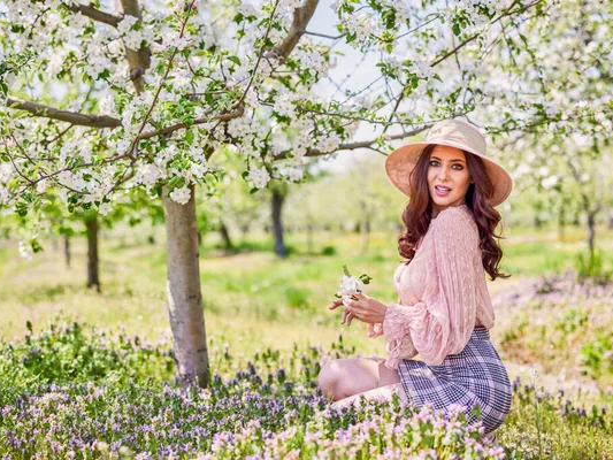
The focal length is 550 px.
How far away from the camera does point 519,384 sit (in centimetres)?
532

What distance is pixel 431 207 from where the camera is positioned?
412 cm

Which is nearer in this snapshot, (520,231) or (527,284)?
(527,284)

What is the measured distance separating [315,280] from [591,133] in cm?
1353

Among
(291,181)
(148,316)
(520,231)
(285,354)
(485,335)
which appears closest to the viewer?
(485,335)

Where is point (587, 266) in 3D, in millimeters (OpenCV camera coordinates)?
(5477, 707, 10734)

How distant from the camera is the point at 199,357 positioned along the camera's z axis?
503 cm

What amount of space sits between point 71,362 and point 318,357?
245cm

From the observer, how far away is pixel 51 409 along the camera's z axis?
3784mm

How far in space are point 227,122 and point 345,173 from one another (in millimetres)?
48927

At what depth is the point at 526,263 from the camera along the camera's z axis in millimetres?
21527

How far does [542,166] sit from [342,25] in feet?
30.0

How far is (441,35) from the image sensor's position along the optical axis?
17.6ft

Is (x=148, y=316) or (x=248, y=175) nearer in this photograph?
(x=248, y=175)

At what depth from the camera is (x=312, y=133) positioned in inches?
186

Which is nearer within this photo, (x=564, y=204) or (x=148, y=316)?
(x=148, y=316)

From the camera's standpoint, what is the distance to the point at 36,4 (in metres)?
4.40

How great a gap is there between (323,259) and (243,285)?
11.2m

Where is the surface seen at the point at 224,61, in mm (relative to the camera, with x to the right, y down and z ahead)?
(-601, -1242, 4085)

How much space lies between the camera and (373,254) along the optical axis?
86.4 ft

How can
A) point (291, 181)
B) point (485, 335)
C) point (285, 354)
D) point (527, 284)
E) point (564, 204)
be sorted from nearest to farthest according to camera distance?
point (485, 335) → point (291, 181) → point (285, 354) → point (527, 284) → point (564, 204)

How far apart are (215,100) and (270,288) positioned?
42.3ft

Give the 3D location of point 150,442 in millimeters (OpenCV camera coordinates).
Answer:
(-849, 1153, 3016)
